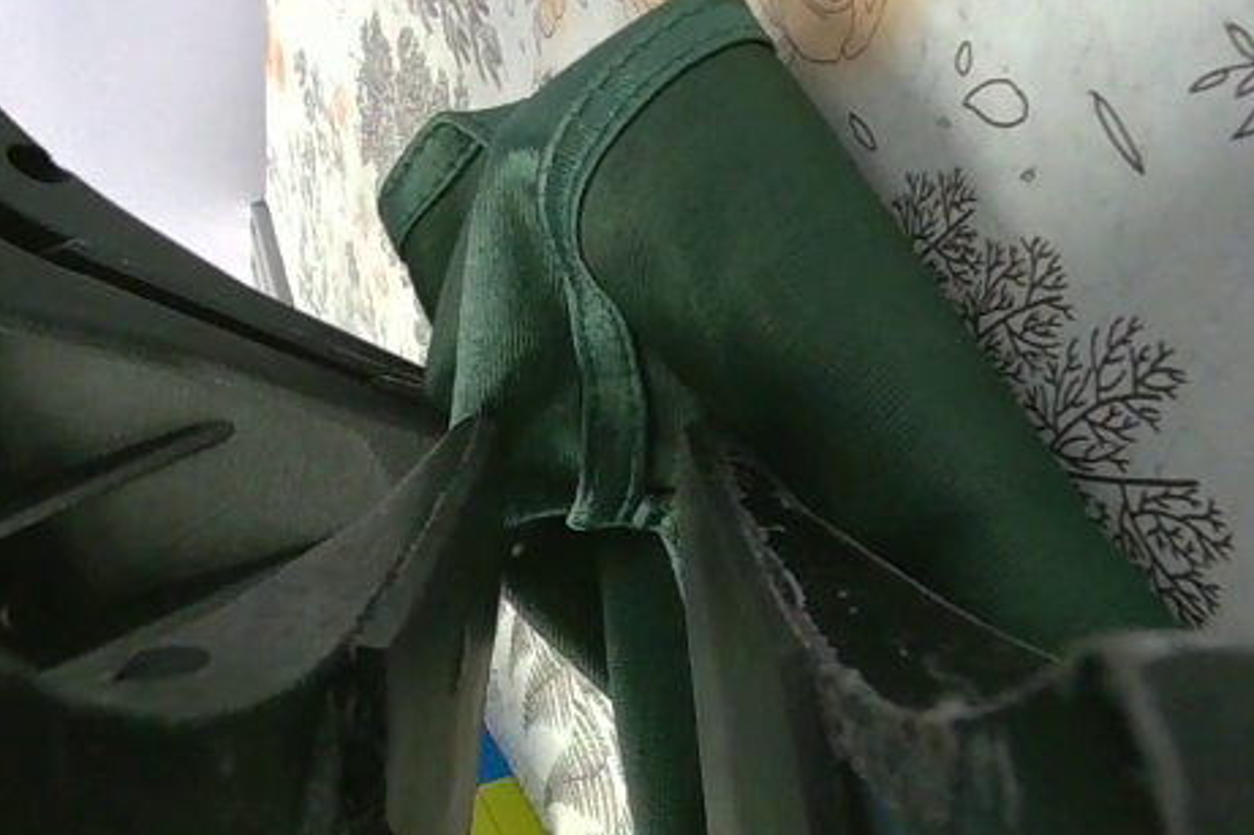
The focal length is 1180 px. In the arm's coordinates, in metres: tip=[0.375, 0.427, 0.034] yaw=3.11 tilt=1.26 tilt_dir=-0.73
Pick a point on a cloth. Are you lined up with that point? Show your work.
Cloth: at (667, 276)
Going straight down, the gripper lands at: (589, 435)
Offset right in the image ≈ 0.015 m
Offset up in the image ≈ 0.022 m
Image right, in the arm's axes = (cos(yaw), sin(yaw)) = (cos(3.11), sin(3.11)) = (-1.000, 0.032)
Image up, in the arm's axes = (-sin(yaw), cos(yaw)) = (-0.032, -1.000)
Move = offset right × image right + offset up × image up = 0.015 × (-1.000, 0.032) + 0.022 × (-0.032, -1.000) = (-0.016, -0.022) m
Target = tip + move = (0.375, 0.427) + (-0.016, -0.022) = (0.359, 0.405) m
Length of the move = √((-0.016)² + (-0.022)²) = 0.027 m
Lined up (within 0.02 m)? 0.027 ≥ 0.02, so no
